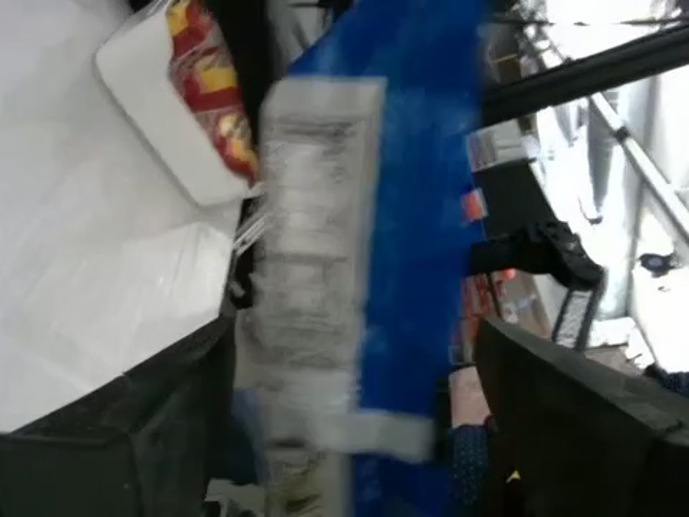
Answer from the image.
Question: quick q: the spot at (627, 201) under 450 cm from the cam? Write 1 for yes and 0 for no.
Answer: 1

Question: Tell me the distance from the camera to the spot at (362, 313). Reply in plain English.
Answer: Close to 8.6 cm.

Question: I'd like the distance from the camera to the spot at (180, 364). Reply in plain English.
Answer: I'd estimate 7.7 cm.

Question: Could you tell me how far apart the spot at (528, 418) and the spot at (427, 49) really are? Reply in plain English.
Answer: Just about 6.7 cm.

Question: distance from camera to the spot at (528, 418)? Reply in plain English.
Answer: About 8.6 cm.

